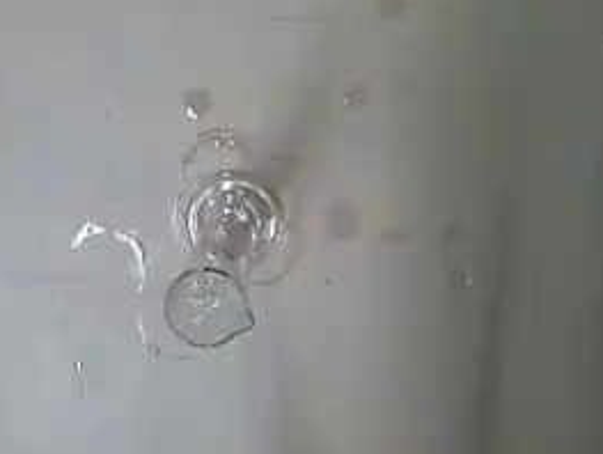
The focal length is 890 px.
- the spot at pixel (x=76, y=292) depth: 559 millimeters
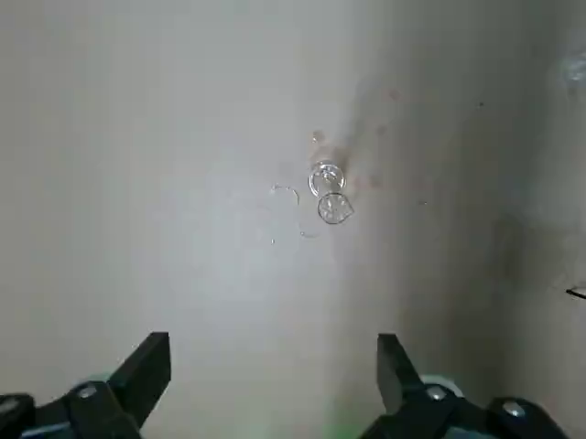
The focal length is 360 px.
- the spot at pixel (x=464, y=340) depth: 613 millimeters
